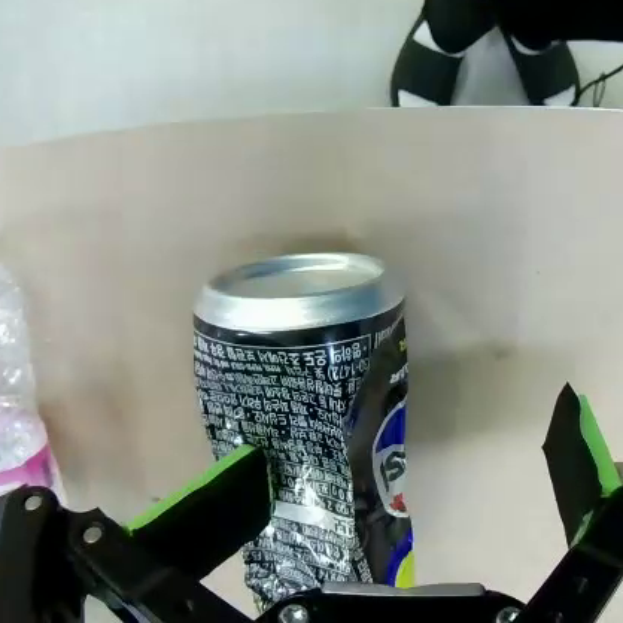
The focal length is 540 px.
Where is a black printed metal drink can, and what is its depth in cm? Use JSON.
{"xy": [298, 333], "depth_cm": 11.1}
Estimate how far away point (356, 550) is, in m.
0.123
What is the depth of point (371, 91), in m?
0.977
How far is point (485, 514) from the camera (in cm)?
17.9
